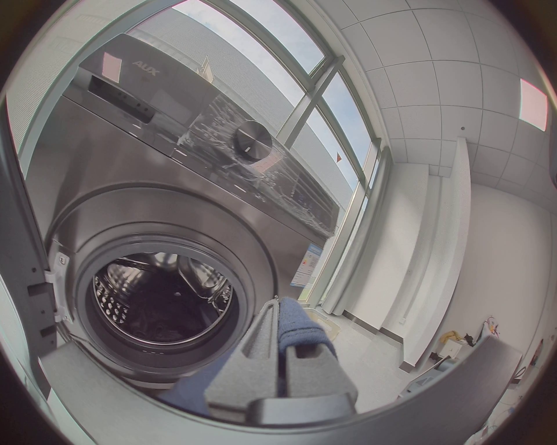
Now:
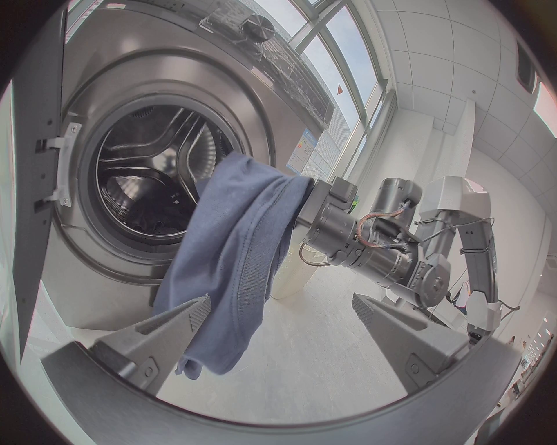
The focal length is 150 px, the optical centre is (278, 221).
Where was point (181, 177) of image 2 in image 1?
[181, 271]
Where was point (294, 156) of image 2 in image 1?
[298, 272]
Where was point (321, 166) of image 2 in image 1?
hidden
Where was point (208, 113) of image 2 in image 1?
[203, 258]
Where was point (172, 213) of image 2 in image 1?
[174, 311]
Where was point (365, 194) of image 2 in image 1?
[372, 254]
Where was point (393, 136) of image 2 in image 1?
[393, 191]
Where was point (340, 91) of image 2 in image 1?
[339, 159]
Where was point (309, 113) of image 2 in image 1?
[314, 227]
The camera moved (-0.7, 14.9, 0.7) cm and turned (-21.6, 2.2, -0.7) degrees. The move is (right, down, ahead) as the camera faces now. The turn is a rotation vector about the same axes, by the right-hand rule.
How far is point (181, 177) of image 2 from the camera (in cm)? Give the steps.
Same point in image 1: (181, 271)
Lens distortion: too large to triangulate
Depth ≈ 44.8 cm
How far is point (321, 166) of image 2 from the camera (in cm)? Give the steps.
Same point in image 1: hidden, so can't triangulate
Depth ≈ 167.7 cm
